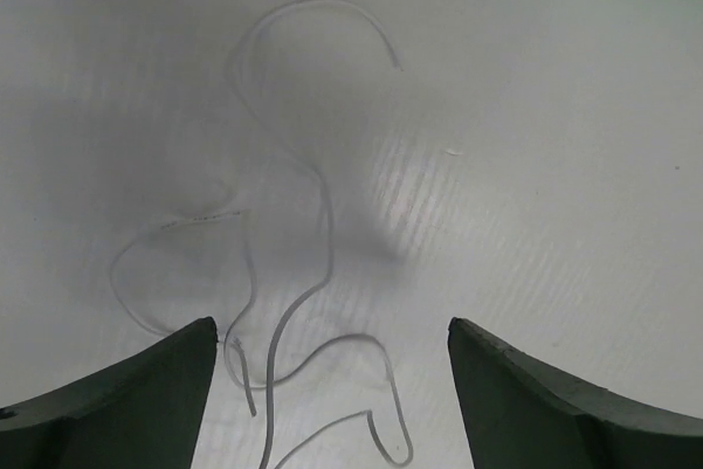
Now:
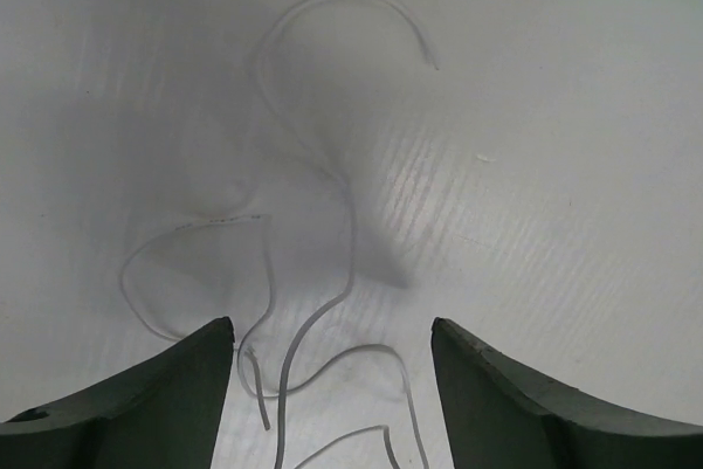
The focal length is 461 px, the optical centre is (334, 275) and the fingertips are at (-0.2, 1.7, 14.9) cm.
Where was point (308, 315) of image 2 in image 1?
[291, 307]
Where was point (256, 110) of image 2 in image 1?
[236, 112]
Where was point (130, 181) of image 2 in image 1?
[116, 184]
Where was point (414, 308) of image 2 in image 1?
[394, 297]
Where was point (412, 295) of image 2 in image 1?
[391, 284]
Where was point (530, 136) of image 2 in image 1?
[494, 130]
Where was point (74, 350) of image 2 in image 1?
[68, 345]
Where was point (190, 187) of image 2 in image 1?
[174, 187]
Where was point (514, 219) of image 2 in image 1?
[484, 209]
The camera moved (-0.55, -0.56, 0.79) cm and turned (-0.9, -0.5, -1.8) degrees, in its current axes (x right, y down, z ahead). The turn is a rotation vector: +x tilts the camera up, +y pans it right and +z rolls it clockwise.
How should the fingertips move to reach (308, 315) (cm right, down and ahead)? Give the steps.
In image 1: (291, 307)
Lens distortion: small
With the camera's turn undone = (291, 307) rotated by (0.9, 0.5, 1.8) degrees = (294, 298)
Disparity in y = 298 − 315 = -17 px
Pixels from centre = 298 − 275 = 23 px
Depth = (focal length × move down − pixels from centre × move ahead) / disparity = (461 × (-0.56) − 23 × 0.79) / (-17) = (-258.16 − 18.17) / (-17) = -276.33 / (-17) = 16.3 cm
Right of the camera = (x − centre x) × depth / focal length = (308 − 334) × 16.3 / 461 = -0.9 cm
Down from the camera = (y − centre y) × depth / focal length = (315 − 275) × 16.3 / 461 = 1.4 cm
From the fingertips = (right, down, depth) − fingertips = (-0.9, 1.4, 16.3) − (-0.2, 1.7, 14.9) = (-0.7, -0.3, 1.4) cm
Between the fingers? maybe
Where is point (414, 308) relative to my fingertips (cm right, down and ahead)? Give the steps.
In image 1: (394, 297)
Lens distortion: small
With the camera's turn undone = (394, 297) rotated by (0.9, 0.5, 1.8) degrees = (397, 292)
Disparity in x = 397 − 414 = -17 px
Pixels from centre = 397 − 334 = 63 px
Depth = (focal length × move right − pixels from centre × move ahead) / disparity = (461 × (-0.55) − 63 × 0.79) / (-17) = (-253.55 − 49.77) / (-17) = -303.32 / (-17) = 17.8 cm
Right of the camera = (x − centre x) × depth / focal length = (414 − 334) × 17.8 / 461 = 3.1 cm
Down from the camera = (y − centre y) × depth / focal length = (308 − 275) × 17.8 / 461 = 1.3 cm
From the fingertips = (right, down, depth) − fingertips = (3.1, 1.3, 17.8) − (-0.2, 1.7, 14.9) = (3.3, -0.4, 2.9) cm
Between the fingers? no
